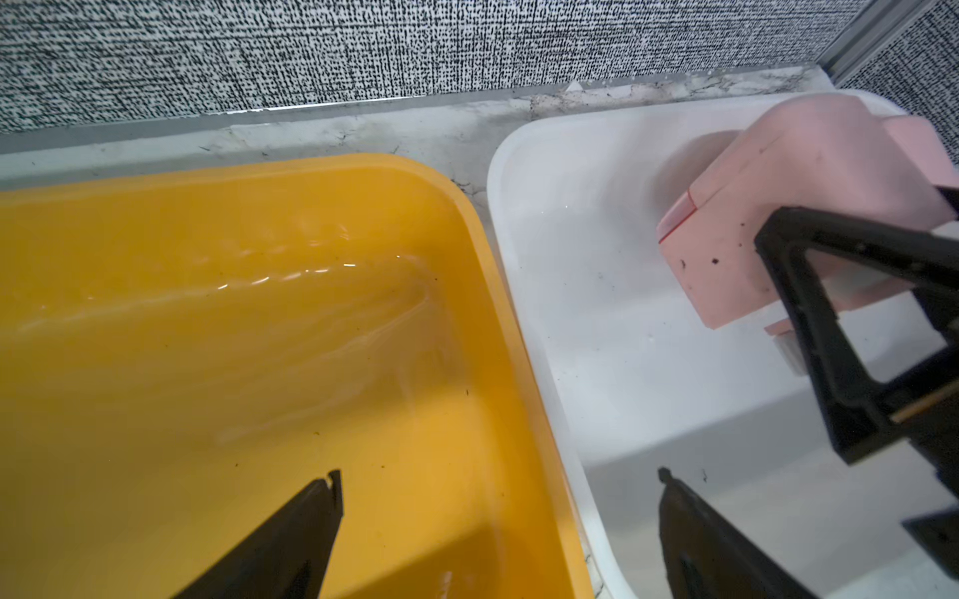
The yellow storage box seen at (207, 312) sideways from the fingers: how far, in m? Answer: 0.160 metres to the left.
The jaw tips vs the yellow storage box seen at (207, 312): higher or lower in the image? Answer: Lower.
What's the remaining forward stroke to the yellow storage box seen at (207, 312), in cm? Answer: 10.5 centimetres.
